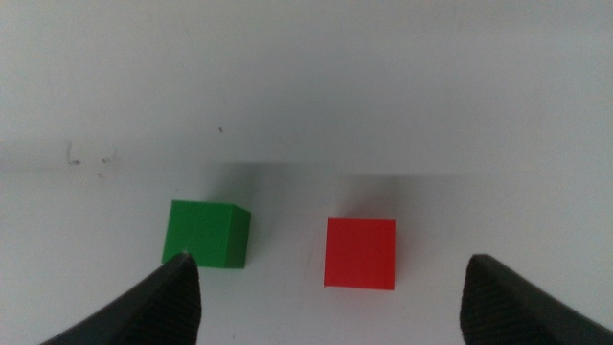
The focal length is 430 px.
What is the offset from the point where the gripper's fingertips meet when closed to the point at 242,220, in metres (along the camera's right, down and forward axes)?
(-0.053, 0.005, 0.229)

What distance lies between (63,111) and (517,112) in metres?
0.426

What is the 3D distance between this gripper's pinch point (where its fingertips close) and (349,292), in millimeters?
237

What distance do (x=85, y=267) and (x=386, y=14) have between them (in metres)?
0.361

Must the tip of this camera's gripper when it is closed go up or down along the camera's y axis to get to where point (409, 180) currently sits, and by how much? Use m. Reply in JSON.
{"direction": "up", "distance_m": 0.027}

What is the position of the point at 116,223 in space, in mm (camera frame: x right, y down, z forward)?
(-168, 45, 397)

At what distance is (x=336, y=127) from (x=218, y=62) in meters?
0.137

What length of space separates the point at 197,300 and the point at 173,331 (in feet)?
0.059

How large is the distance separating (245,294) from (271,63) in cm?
21.4

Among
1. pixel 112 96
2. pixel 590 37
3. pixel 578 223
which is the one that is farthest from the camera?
pixel 112 96

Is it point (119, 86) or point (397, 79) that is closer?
point (397, 79)

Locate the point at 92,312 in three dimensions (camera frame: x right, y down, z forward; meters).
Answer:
(-0.182, 0.121, 0.381)

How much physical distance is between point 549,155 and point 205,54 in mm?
322

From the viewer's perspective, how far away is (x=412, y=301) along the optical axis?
0.336 m

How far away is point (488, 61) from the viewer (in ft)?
1.245

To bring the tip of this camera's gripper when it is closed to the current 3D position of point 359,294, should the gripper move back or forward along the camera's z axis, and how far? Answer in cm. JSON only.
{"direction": "forward", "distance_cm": 22.5}

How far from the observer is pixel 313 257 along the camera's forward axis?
0.357 m

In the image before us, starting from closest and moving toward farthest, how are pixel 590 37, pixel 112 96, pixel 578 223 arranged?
pixel 578 223 < pixel 590 37 < pixel 112 96

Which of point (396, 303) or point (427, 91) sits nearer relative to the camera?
point (396, 303)

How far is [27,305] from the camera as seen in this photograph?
1.290ft

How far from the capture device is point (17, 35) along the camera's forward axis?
1.573 ft

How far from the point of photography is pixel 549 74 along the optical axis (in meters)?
0.367

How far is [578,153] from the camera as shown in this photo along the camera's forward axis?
1.136 feet

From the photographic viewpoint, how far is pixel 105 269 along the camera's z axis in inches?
15.28

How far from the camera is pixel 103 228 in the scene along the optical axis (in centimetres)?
39.8

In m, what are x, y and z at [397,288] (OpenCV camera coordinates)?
(0.077, 0.090, 0.341)

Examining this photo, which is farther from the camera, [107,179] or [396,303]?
[107,179]
